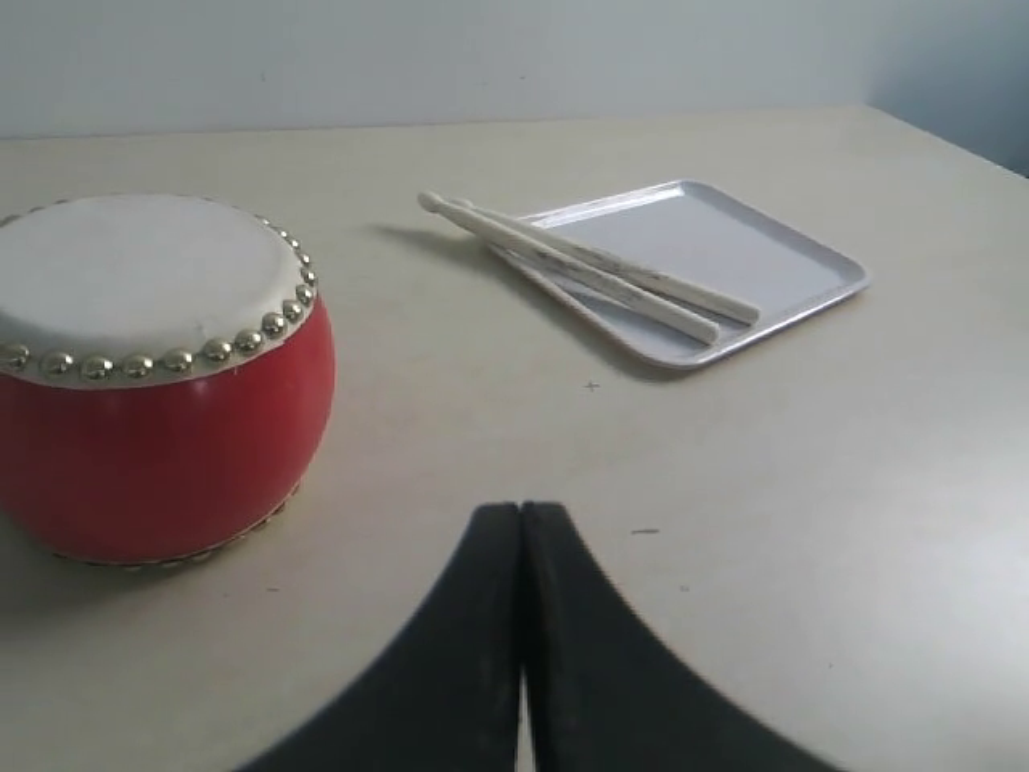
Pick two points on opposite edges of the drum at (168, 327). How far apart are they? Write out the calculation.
Actual size: about 14.6 cm
Edges: (168, 195), (168, 563)
Size in pixels = 563 - 195 = 368 px
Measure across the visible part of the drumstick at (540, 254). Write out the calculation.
Actual size: about 22.7 cm
Edges: (419, 198), (718, 337)
Size in pixels = sqrt((718 - 419)^2 + (337 - 198)^2) = 330 px
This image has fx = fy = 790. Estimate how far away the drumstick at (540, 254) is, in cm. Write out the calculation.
Distance from the camera = focal length * actual size / size in pixels = 790 * 22.7 / 330 = 54.3 cm
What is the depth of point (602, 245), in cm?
59.4
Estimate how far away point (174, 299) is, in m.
0.271
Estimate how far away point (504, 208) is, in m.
0.618
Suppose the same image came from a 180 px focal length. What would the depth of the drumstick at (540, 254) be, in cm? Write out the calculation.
Distance from the camera = focal length * actual size / size in pixels = 180 * 22.7 / 330 = 12.4 cm
